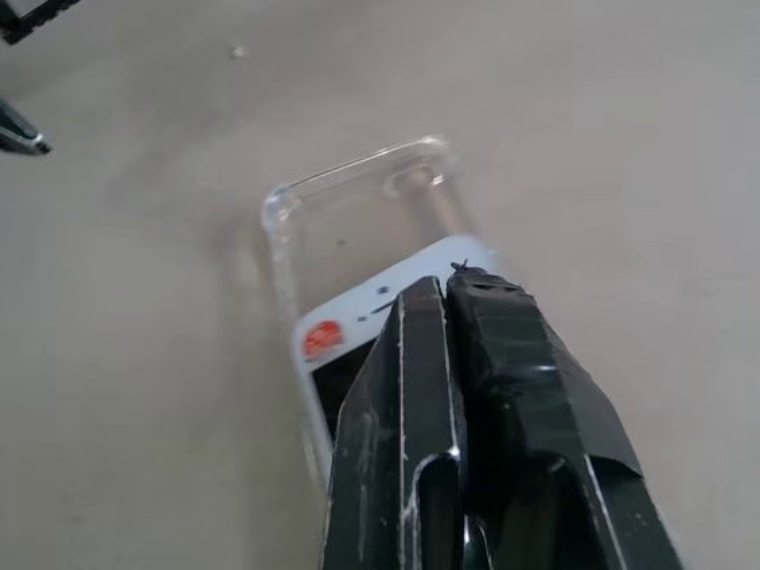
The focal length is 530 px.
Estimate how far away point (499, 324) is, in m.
0.070
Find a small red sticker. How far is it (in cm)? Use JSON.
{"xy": [327, 335], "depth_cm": 13.5}
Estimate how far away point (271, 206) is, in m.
0.171
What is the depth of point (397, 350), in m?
0.070
